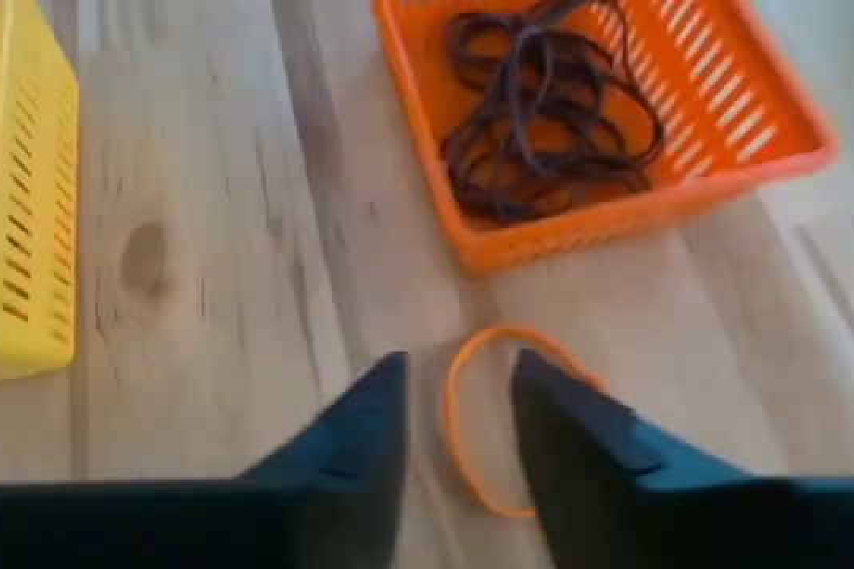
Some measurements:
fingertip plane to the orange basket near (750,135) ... 7 centimeters
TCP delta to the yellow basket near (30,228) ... left by 13 centimeters, up by 2 centimeters and forward by 6 centimeters
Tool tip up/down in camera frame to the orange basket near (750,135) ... up
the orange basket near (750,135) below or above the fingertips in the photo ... above
